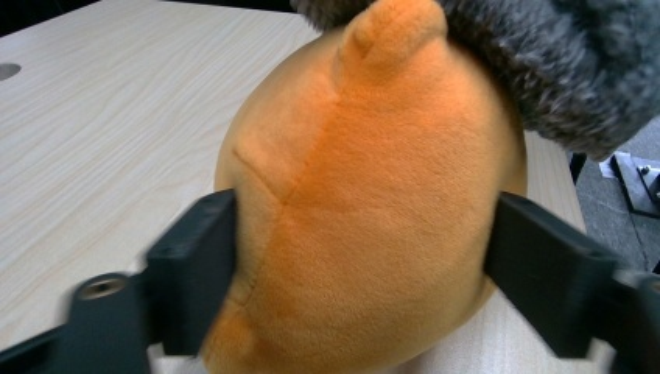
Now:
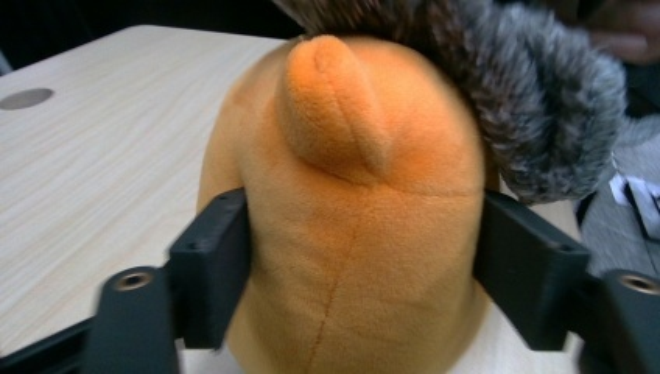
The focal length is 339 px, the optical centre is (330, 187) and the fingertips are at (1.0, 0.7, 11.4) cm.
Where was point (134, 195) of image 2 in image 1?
[112, 172]
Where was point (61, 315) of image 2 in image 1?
[35, 298]
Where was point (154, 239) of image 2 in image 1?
[135, 216]
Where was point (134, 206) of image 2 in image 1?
[112, 183]
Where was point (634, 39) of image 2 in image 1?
out of view
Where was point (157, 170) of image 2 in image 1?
[137, 146]
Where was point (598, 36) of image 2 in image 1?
out of view
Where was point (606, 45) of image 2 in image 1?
out of view
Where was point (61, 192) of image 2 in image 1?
[32, 170]
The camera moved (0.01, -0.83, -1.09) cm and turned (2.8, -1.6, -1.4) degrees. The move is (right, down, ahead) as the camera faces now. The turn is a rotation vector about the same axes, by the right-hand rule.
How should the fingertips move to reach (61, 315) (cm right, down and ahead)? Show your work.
Same point in image 1: (35, 298)
Lens distortion: small
Corrected for the turn = (35, 298) rotated by (-2.8, 1.6, 1.4) degrees = (44, 307)
Parallax in x = 44 - 61 = -17 px
Pixels from centre = 44 - 330 = -286 px
Depth = (focal length * move right - pixels from centre * move ahead) / parallax = (339 * 0.01 - (-286) * (-1.09)) / (-17) = (3.39 - 311.74) / (-17) = -308.35 / (-17) = 18.1 cm
Right of the camera ~ -14.5 cm
Down from the camera ~ 7.0 cm
Offset = (right, down, depth) - fingertips = (-14.5, 7.0, 18.1) - (1.0, 0.7, 11.4) = (-15.5, 6.3, 6.7) cm
Between the fingers? no
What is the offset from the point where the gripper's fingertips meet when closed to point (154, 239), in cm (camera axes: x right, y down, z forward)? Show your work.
Same point in image 1: (135, 216)
Lens distortion: small
Corrected for the turn = (135, 216) rotated by (-2.8, 1.6, 1.4) degrees = (146, 228)
Parallax in y = 228 - 239 = -11 px
Pixels from centre = 228 - 187 = 41 px
Depth = (focal length * move down - pixels from centre * move ahead) / parallax = (339 * (-0.83) - 41 * (-1.09)) / (-11) = (-281.37 - (-44.69)) / (-11) = -236.68 / (-11) = 21.5 cm
Right of the camera = (x - centre x) * depth / focal length = (154 - 330) * 21.5 / 339 = -11.2 cm
Down from the camera = (y - centre y) * depth / focal length = (239 - 187) * 21.5 / 339 = 3.3 cm
Offset = (right, down, depth) - fingertips = (-11.2, 3.3, 21.5) - (1.0, 0.7, 11.4) = (-12.2, 2.6, 10.1) cm
Between the fingers? no
